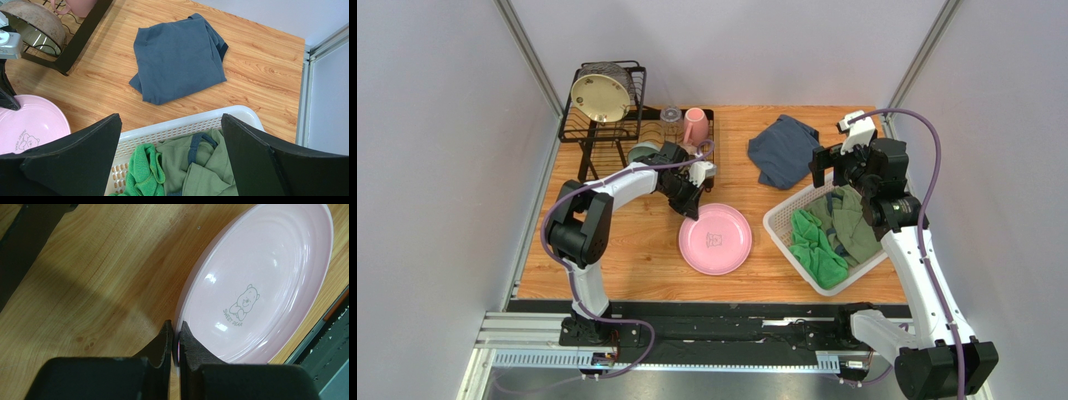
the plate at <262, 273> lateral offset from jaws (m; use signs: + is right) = +0.086
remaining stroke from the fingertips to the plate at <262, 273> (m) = 0.056
